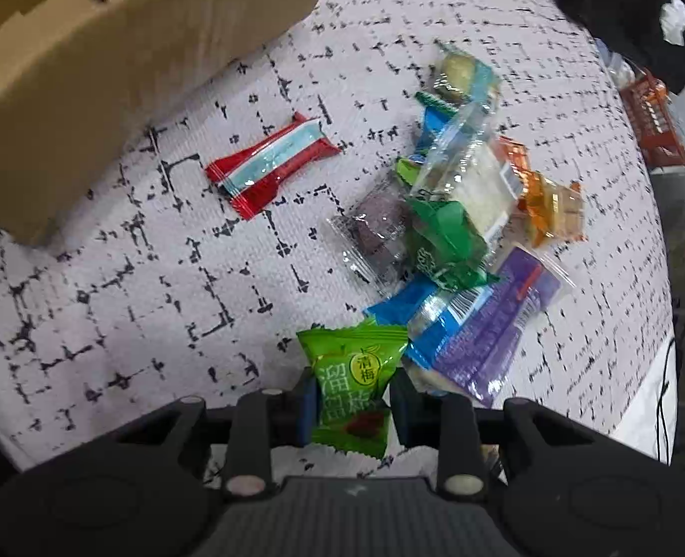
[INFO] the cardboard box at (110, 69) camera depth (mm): 91
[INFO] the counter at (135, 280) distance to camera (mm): 152
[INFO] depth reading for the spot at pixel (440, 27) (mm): 247
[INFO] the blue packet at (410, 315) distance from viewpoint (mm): 186
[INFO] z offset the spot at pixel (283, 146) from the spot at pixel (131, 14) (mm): 98
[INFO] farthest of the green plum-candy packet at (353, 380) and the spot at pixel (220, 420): green plum-candy packet at (353, 380)
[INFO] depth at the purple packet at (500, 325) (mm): 194
